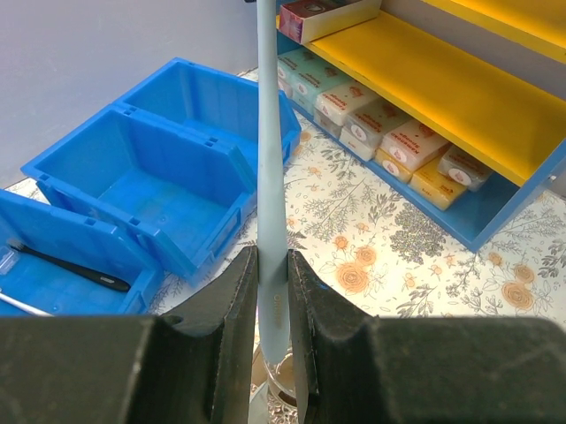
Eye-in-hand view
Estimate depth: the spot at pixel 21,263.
Measured from the camera, the spot at pixel 21,263 is 44.9cm away.

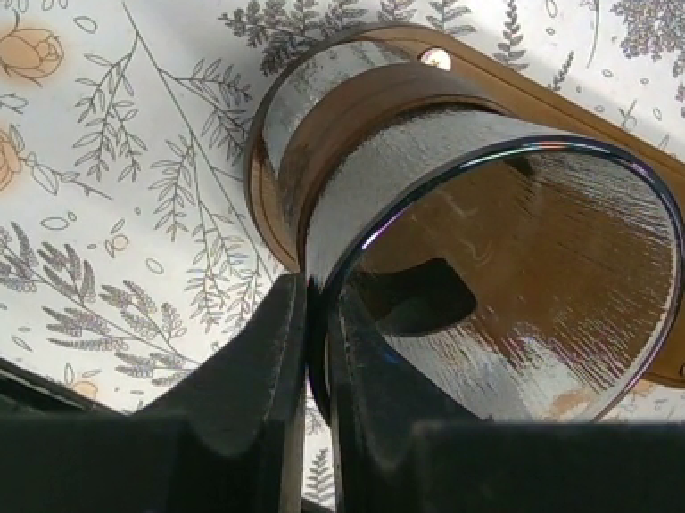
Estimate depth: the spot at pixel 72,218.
Measured from the camera, the spot at pixel 72,218 is 24.4cm away.

